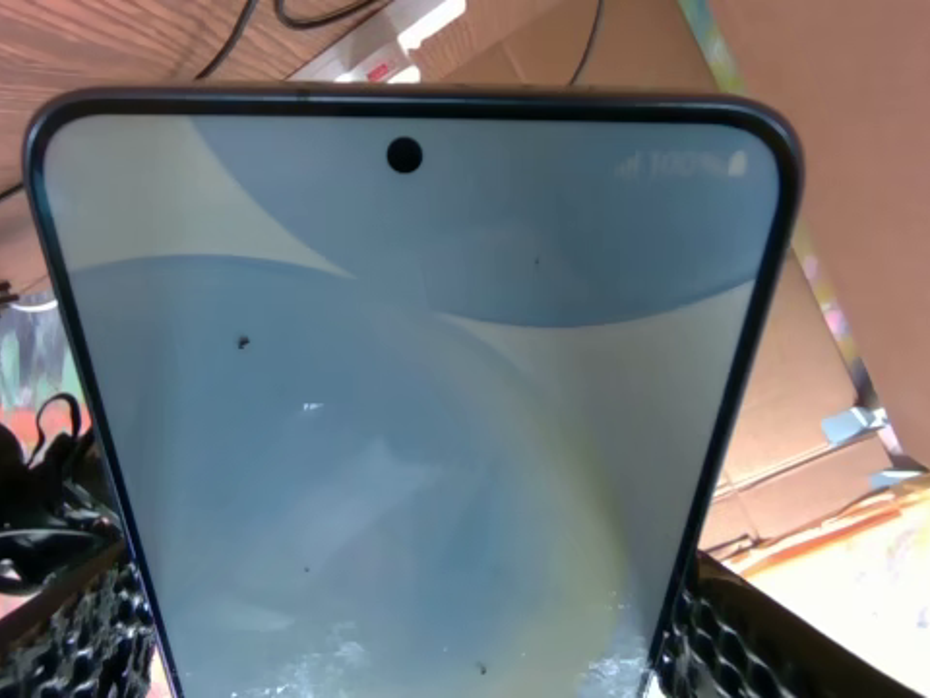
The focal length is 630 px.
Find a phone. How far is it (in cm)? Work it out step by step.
Position in the image: (419, 446)
Edge pixels: (86, 390), (743, 390)
Apparent size = 743 - 86 = 657 px
Actual size ≈ 7.4 cm
Depth = focal length * actual size / apparent size = 630 * 7.4 / 657 = 7.1 cm
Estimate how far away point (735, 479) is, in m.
0.973
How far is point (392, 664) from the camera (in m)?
0.093
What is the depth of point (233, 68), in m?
0.431
